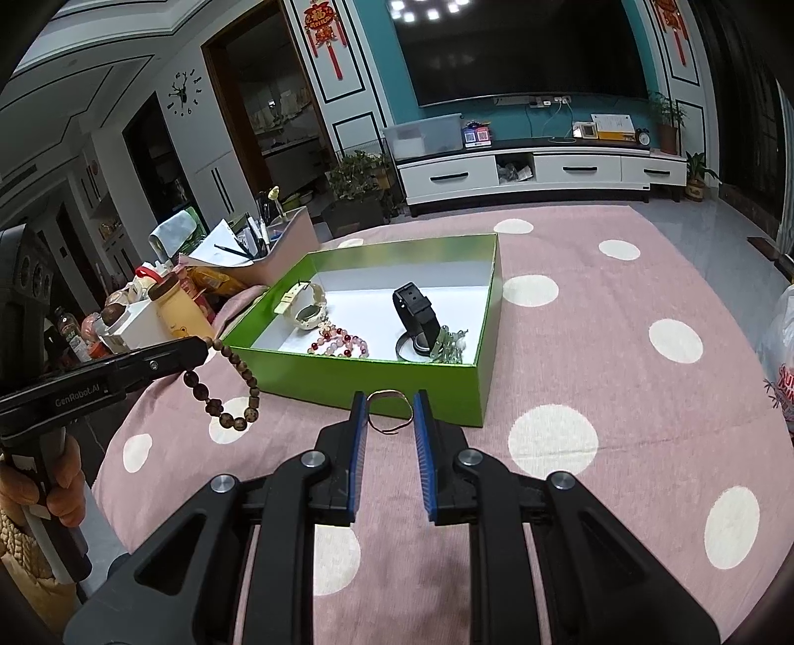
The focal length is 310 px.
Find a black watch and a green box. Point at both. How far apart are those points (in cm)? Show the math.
Black watch: pixel (412, 305), depth ≈ 28.7 cm
Green box: pixel (321, 379), depth ≈ 25.8 cm
Gap across the image ≈ 10.3 cm
Depth gap = 28.7 − 25.8 = 2.9 cm
Total distance = √(gap across the image² + depth gap²) = √(10.3² + 2.9²) = 10.7 cm
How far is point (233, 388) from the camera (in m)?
0.351
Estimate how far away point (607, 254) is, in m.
0.360
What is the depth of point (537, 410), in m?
0.224
